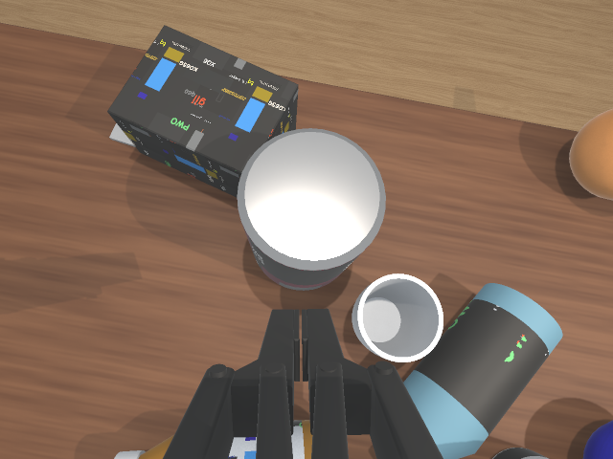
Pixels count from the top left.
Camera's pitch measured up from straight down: 14 degrees
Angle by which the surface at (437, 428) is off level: 32 degrees
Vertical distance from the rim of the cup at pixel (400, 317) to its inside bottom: 6 cm
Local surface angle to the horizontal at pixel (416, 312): 82 degrees
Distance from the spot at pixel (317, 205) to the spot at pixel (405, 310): 13 cm
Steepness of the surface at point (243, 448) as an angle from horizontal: 42 degrees
